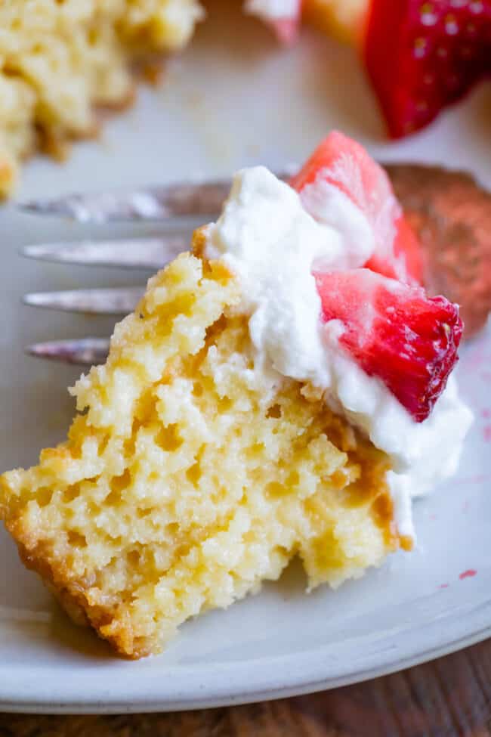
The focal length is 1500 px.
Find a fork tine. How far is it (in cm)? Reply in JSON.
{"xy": [141, 202], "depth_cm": 26.4}
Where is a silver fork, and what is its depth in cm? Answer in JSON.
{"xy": [115, 251], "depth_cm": 25.6}
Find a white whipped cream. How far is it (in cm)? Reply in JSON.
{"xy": [314, 345], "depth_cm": 20.9}
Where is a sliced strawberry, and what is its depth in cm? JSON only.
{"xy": [369, 200], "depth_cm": 23.0}
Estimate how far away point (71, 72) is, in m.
0.271
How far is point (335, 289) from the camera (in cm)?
21.3
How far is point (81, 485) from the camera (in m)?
0.209
